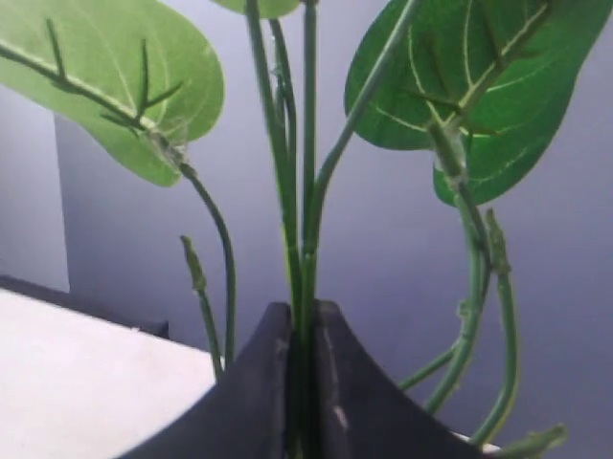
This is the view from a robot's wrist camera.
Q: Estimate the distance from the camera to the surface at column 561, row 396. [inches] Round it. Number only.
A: 29
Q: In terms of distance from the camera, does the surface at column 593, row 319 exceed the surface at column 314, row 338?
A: Yes.
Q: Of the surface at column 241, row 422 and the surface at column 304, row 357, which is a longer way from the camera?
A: surface at column 304, row 357
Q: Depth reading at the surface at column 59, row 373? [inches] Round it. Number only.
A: 21
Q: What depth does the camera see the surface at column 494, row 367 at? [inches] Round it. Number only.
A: 30
